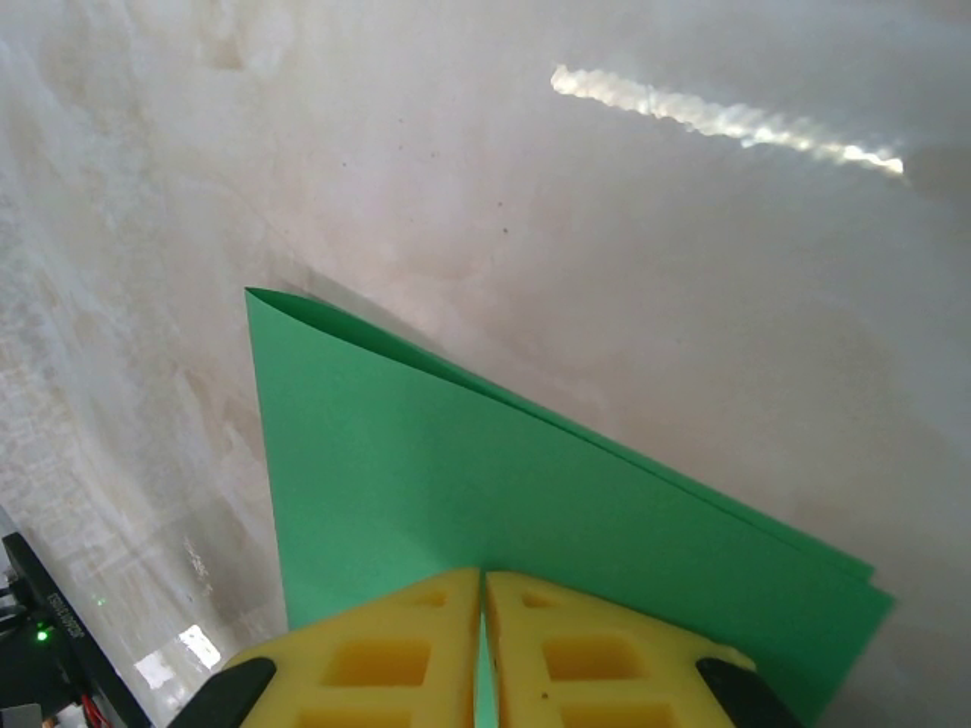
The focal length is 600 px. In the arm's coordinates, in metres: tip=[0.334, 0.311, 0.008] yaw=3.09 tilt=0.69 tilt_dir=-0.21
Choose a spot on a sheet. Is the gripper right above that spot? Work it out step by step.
Sheet: at (457, 486)
Where the gripper would land: (491, 594)
Offset right in the picture ≈ -0.003 m
Offset up in the picture ≈ 0.020 m
Picture right, in the arm's axes = (cos(yaw), sin(yaw)) = (cos(3.09), sin(3.09)) = (-0.999, 0.052)
Picture up, in the arm's axes = (-sin(yaw), cos(yaw)) = (-0.052, -0.999)
Move = offset right · picture right + offset up · picture up = -0.003 · (-0.999, 0.052) + 0.020 · (-0.052, -0.999) = (0.002, -0.020) m
New position = tip + move = (0.334, 0.311) + (0.002, -0.020) = (0.336, 0.291) m
Length of the move = √(0.002² + (-0.020)²) = 0.02010 m
Lined up (within 0.02 m)? 0.02010 ≥ 0.02, so no
